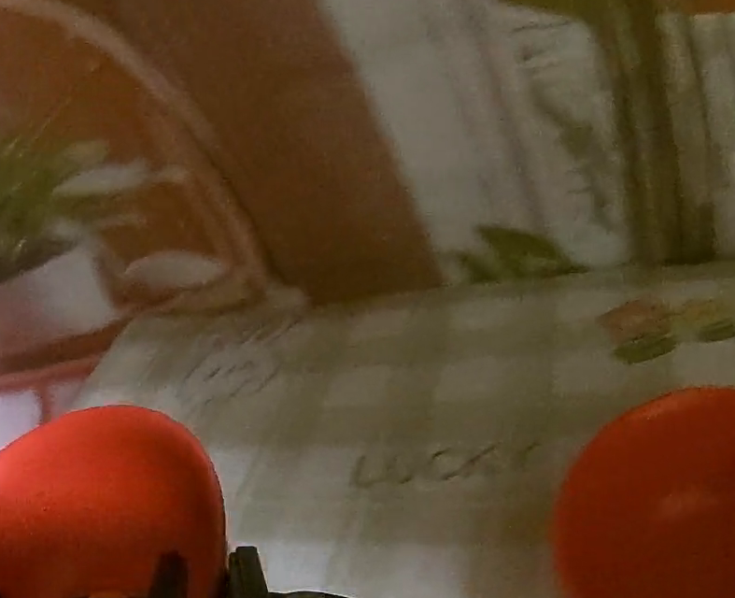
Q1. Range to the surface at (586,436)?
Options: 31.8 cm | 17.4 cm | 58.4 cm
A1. 31.8 cm

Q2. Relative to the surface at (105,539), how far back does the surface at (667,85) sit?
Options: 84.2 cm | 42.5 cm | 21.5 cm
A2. 21.5 cm

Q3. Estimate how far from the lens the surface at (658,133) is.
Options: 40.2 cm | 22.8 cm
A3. 40.2 cm

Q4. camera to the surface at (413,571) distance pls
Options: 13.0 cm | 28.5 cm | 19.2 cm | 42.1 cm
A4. 28.5 cm

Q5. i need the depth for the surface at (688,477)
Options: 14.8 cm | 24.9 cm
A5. 24.9 cm

